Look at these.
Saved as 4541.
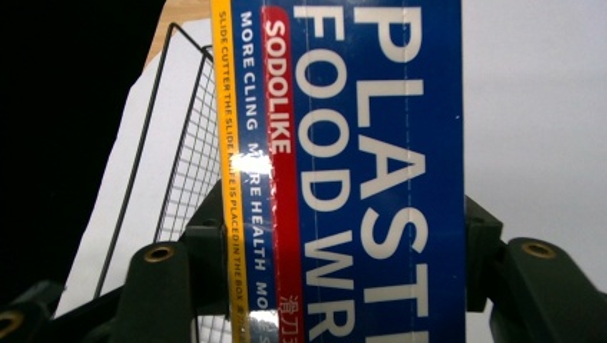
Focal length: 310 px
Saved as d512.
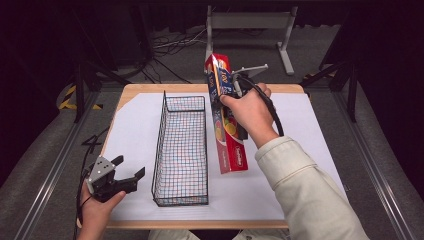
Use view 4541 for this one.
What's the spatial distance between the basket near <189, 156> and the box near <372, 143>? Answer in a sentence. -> The distance from the basket near <189, 156> to the box near <372, 143> is 35.2 cm.
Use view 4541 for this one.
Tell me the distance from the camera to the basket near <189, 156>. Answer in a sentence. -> Along the camera's viewing axis, the basket near <189, 156> is 38.3 cm out.
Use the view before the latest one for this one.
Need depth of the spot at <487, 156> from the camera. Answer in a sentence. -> The z-distance from the camera to the spot at <487, 156> is 25.7 cm.
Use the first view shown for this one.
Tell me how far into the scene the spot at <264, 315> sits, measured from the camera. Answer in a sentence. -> The distance between the camera and the spot at <264, 315> comes out to 7.0 cm.
